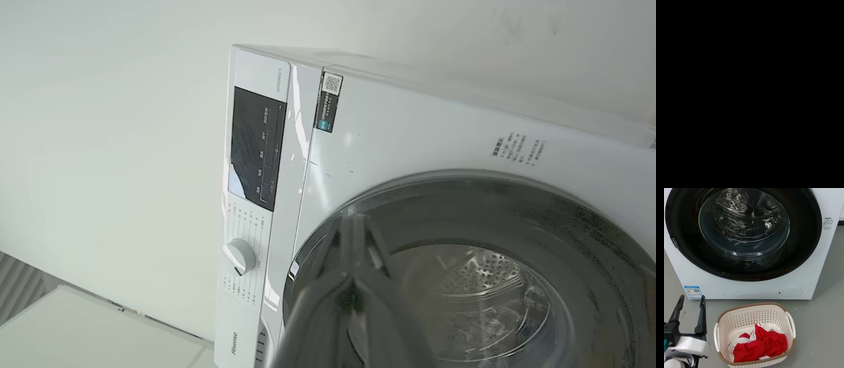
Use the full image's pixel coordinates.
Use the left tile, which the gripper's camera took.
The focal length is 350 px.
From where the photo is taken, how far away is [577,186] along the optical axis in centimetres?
35.5

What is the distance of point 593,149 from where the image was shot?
1.118ft

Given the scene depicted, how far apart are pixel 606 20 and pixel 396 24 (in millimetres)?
470

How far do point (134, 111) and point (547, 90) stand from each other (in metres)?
1.224

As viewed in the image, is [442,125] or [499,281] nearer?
[442,125]

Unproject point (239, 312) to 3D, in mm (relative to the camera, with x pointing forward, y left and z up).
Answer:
(602, 154, -223)

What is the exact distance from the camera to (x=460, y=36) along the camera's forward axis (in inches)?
33.54

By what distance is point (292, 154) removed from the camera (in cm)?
46.0

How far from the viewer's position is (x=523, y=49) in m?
0.820

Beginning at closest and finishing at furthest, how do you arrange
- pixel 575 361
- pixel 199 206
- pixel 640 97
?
pixel 575 361
pixel 640 97
pixel 199 206

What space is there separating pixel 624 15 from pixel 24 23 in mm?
1636

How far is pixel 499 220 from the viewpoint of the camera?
0.363 m

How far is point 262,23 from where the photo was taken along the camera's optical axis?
0.981 meters

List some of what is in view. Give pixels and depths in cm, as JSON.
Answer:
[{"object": "door", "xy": [484, 309], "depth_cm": 50.3}]

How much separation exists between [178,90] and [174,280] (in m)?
0.680

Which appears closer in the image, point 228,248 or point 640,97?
point 228,248

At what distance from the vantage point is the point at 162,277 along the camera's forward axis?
4.293 feet

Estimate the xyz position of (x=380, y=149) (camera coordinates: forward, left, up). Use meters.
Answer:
(0.413, -0.061, 0.040)
